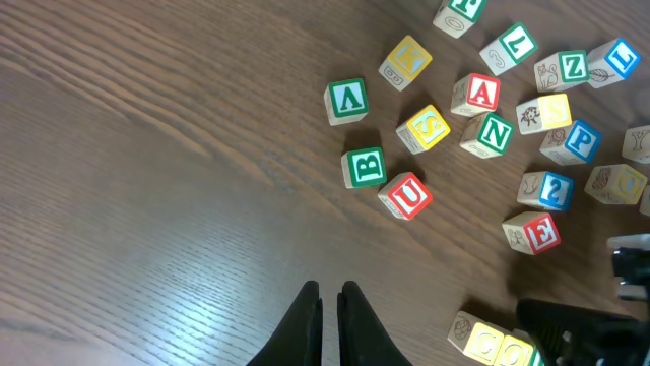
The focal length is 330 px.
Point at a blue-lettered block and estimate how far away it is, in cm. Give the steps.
Pixel: (572, 142)
Edge pixels: (560, 163), (583, 122)
Size in the image = √((583 - 560)² + (163 - 122)²) = 47 px
Actual size ≈ 4.3 cm
Distance = focal length × actual size / size in the image = 330 × 4.3 / 47 = 30.2 cm
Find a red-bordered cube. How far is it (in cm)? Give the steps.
Pixel: (404, 194)
Edge pixels: (391, 181), (420, 211)
Size in the image = √((420 - 391)² + (211 - 181)²) = 42 px
Actual size ≈ 3.5 cm
Distance = focal length × actual size / size in the image = 330 × 3.5 / 42 = 27.5 cm
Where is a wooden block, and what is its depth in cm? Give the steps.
Pixel: (407, 61)
Edge pixels: (392, 52), (417, 75)
Size in the image = √((417 - 392)² + (75 - 52)²) = 34 px
Actual size ≈ 3.0 cm
Distance = focal length × actual size / size in the image = 330 × 3.0 / 34 = 29.1 cm
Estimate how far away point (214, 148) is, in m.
0.290
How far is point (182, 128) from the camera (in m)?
0.287
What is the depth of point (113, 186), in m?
0.278
